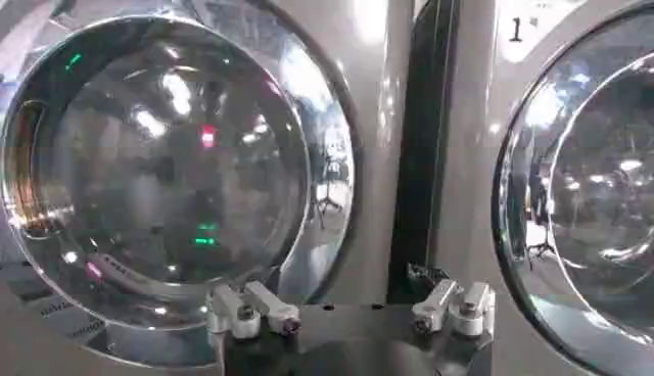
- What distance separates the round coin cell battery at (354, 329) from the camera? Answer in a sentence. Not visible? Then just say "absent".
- absent
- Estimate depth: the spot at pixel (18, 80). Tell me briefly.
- Estimated at 45.7 cm.
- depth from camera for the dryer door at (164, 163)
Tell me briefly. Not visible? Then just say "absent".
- Depth: 56.4 cm.
